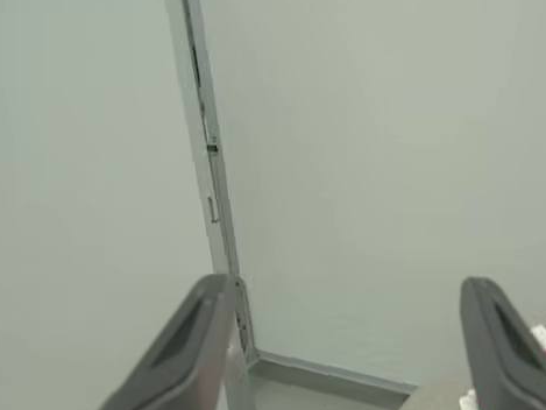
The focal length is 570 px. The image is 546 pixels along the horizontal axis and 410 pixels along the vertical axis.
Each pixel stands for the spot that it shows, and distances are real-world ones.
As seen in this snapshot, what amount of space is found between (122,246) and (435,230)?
452mm

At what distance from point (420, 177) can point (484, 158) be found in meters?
0.10

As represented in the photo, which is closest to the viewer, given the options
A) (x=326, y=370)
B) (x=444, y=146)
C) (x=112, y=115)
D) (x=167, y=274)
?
(x=112, y=115)

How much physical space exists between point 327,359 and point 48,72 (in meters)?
0.68

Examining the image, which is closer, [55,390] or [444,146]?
[55,390]

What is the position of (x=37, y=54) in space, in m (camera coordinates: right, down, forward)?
(-0.223, -0.143, 0.580)

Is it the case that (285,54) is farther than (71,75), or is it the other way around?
(285,54)

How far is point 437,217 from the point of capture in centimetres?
83.5

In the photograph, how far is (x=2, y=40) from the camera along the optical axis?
554 millimetres

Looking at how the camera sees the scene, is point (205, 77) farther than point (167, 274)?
Yes

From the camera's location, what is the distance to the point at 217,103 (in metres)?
1.02

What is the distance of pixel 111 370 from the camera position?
666 mm

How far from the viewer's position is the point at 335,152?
908 millimetres

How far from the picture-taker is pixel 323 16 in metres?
0.86

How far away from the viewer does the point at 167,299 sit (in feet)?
2.39

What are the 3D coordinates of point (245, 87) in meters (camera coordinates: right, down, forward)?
(-0.043, -0.193, 0.978)

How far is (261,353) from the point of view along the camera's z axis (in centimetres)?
111.2

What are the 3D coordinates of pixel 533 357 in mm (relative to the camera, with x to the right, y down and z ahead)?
(39, 23, 80)

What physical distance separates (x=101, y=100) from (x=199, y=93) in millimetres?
374

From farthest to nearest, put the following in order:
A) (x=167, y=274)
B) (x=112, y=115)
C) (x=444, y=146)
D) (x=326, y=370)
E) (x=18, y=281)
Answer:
(x=326, y=370), (x=444, y=146), (x=167, y=274), (x=112, y=115), (x=18, y=281)

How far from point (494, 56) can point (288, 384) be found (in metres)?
0.71

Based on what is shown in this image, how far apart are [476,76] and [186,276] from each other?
1.536 ft

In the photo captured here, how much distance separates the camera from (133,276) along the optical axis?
2.249ft
